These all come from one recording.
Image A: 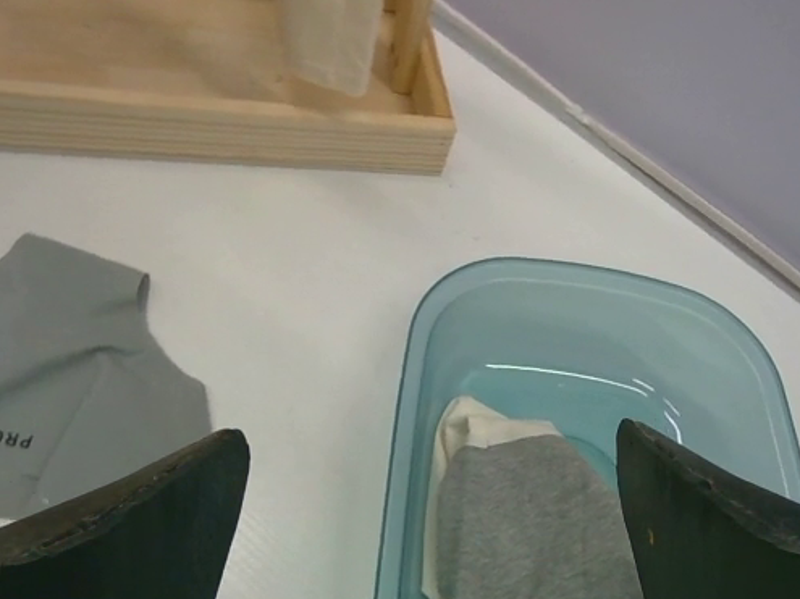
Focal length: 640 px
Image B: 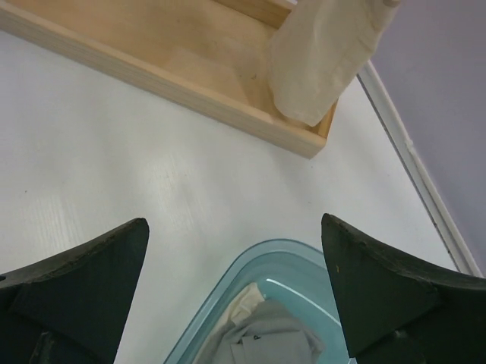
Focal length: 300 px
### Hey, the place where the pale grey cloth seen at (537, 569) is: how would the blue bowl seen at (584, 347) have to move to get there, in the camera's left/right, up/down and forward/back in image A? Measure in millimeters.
left: 48 / down: 126 / back: 106

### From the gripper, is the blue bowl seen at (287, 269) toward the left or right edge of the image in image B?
right

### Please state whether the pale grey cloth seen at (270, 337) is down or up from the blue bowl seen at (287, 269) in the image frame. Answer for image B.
down

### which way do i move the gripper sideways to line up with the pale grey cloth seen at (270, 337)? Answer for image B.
right

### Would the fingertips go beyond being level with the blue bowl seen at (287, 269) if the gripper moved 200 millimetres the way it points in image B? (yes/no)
yes

